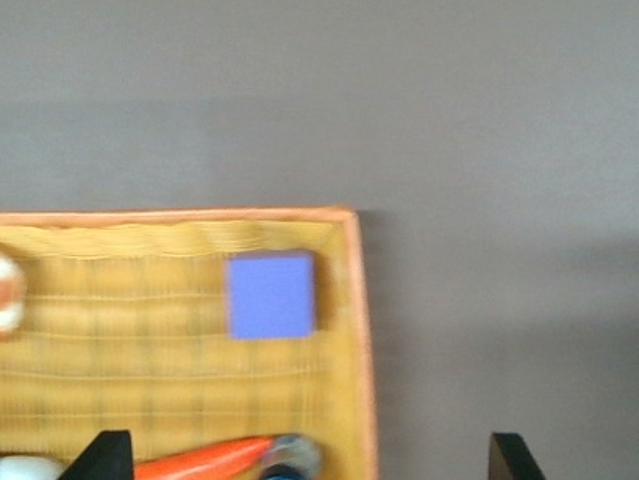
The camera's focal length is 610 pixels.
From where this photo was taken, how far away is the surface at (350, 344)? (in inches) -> Maybe 18.2 inches.
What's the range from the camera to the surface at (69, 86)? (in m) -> Close to 0.521 meters.
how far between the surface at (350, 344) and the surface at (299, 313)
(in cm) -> Straight line: 4.7 centimeters.
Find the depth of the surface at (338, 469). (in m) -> It's roughly 0.495 meters from the lens.
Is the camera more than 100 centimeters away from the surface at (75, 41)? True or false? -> False.
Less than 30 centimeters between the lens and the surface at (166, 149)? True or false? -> False.
